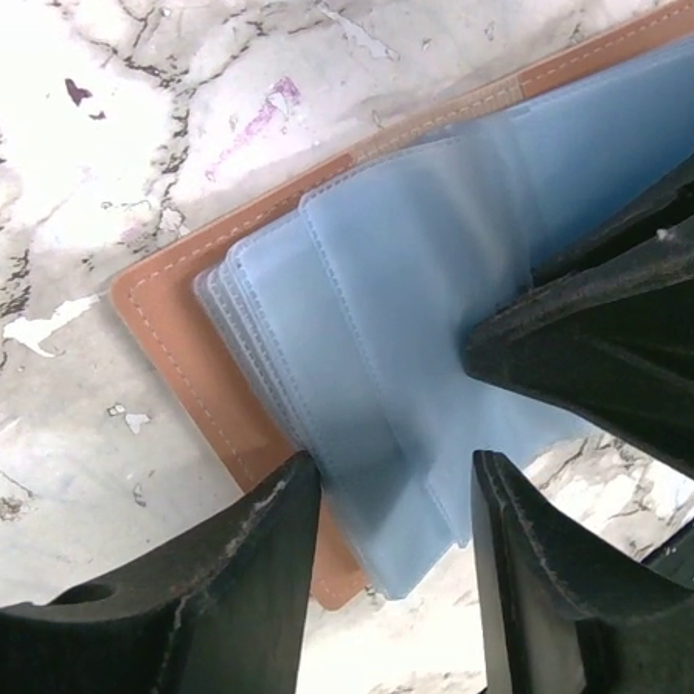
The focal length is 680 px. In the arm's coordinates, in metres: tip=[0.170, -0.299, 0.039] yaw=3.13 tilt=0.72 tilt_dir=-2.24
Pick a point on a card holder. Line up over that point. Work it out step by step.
Card holder: pixel (350, 294)
Where the gripper would land: (376, 445)
Gap right in the image ~ -0.005 m
Gap up in the image ~ 0.036 m
Image right, in the arm's axes = (cos(yaw), sin(yaw)) = (cos(3.13), sin(3.13)) = (-1.000, 0.012)
Image up, in the arm's axes = (-sin(yaw), cos(yaw)) = (-0.012, -1.000)
Move = gap right * image right + gap up * image up = -0.005 * (-1.000, 0.012) + 0.036 * (-0.012, -1.000) = (0.005, -0.036) m
Target = tip + move = (0.170, -0.299) + (0.005, -0.036) = (0.175, -0.335) m
Distance to move = sqrt(0.005**2 + (-0.036)**2) = 0.036 m
Lined up already (within 0.02 m)? 0.036 >= 0.02, so no
